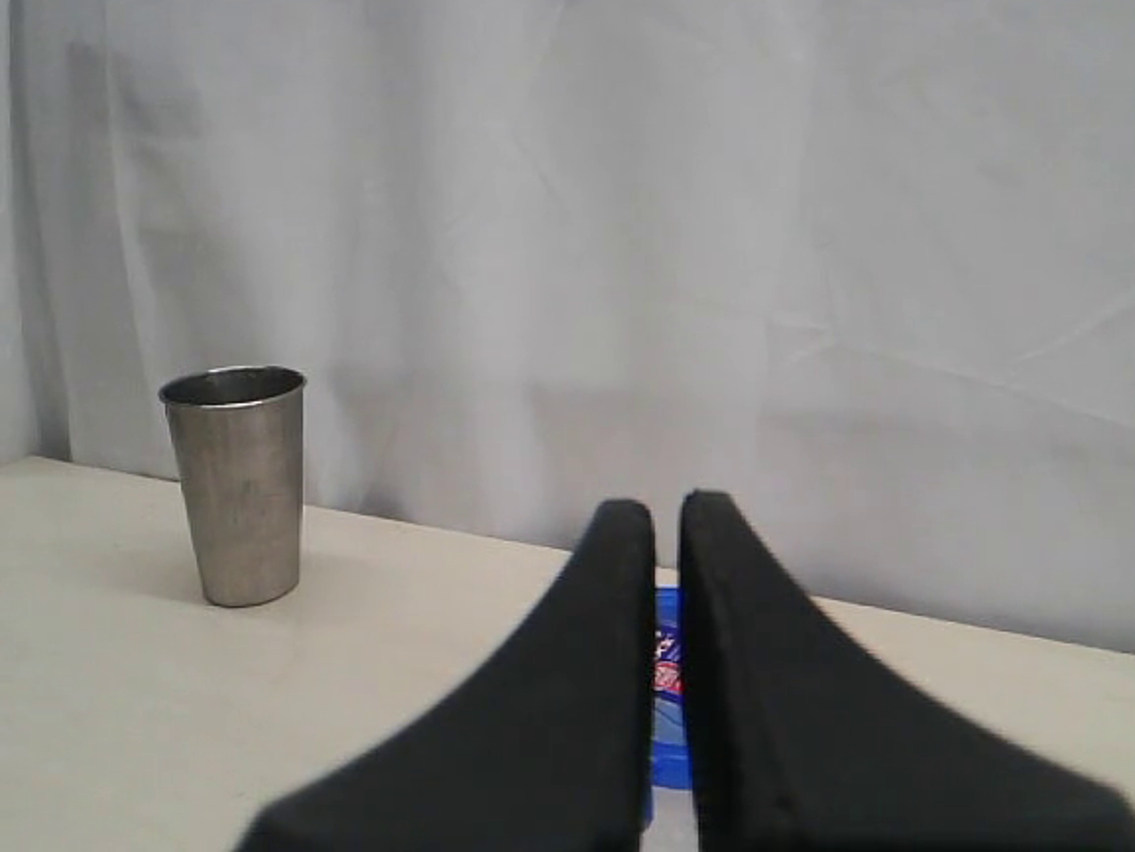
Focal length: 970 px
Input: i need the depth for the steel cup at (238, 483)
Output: 0.648 m
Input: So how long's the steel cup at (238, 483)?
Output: 0.167 m
